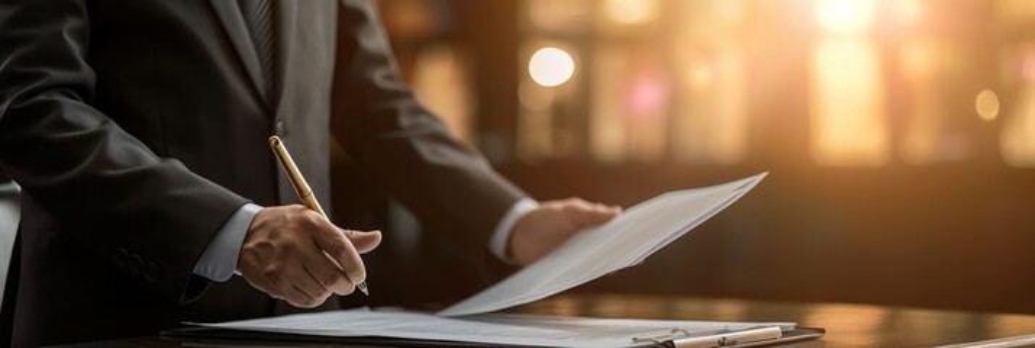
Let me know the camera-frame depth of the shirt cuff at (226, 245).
about 1.63 m

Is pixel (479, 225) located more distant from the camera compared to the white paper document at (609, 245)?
yes

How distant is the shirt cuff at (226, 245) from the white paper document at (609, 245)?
about 0.30 m

